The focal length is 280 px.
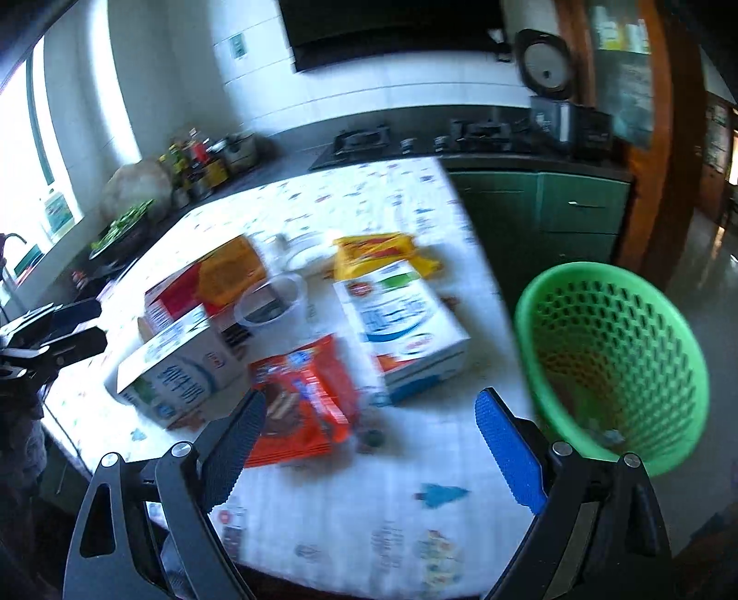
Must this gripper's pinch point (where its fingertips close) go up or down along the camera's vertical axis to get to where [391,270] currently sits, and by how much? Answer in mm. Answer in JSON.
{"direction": "up", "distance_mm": 75}

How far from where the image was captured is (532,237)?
2.627 ft

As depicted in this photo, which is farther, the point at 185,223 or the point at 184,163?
the point at 184,163

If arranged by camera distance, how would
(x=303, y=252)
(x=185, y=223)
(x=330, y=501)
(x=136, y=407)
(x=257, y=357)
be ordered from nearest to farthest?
(x=330, y=501)
(x=136, y=407)
(x=257, y=357)
(x=303, y=252)
(x=185, y=223)

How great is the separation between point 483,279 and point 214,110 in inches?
57.80

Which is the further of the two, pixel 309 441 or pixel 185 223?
pixel 185 223

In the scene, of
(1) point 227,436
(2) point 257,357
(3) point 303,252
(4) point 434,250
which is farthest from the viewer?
(3) point 303,252

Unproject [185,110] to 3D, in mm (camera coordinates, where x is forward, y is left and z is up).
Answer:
(918, 907, 1015)

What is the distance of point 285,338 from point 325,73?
1.218 metres

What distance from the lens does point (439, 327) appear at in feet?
0.619

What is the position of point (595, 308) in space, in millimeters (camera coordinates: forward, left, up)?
(303, -317, 9)

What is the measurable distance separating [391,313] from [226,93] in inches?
56.49

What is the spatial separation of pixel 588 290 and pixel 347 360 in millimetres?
324

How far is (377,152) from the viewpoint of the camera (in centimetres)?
81.8

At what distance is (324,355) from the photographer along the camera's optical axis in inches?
8.70

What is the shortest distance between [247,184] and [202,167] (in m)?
0.279

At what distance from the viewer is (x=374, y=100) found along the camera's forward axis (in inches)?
38.10

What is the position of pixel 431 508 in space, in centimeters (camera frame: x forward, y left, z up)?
(13.9, -3.8, -11.7)

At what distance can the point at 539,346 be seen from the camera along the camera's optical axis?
347 mm

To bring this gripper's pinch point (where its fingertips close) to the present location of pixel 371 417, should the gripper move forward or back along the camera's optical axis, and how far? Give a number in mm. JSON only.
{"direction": "forward", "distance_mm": 63}

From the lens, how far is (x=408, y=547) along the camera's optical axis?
0.404 feet

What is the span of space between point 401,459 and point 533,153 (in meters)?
0.921

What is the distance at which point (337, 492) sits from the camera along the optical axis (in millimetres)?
156

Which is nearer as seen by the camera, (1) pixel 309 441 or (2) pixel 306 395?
(1) pixel 309 441

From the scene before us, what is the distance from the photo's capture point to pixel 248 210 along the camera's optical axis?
0.581 metres

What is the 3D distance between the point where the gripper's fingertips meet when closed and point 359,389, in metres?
0.085

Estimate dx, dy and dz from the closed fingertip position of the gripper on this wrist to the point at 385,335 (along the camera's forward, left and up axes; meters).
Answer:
(0.066, -0.011, 0.022)
